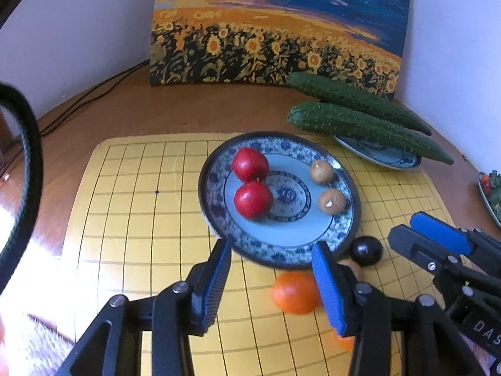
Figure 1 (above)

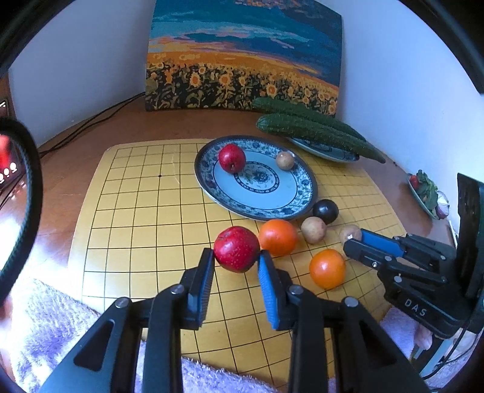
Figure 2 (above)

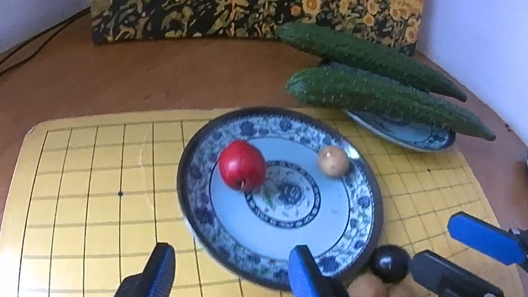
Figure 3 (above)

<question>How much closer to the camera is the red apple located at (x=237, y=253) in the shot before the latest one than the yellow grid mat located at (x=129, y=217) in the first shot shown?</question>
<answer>5.3 cm.</answer>
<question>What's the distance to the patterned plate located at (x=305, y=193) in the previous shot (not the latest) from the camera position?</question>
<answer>About 20.8 cm.</answer>
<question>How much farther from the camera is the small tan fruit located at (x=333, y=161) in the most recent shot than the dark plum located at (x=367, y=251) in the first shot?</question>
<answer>4.8 cm.</answer>
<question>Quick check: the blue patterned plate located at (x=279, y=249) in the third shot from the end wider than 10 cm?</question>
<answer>Yes.</answer>
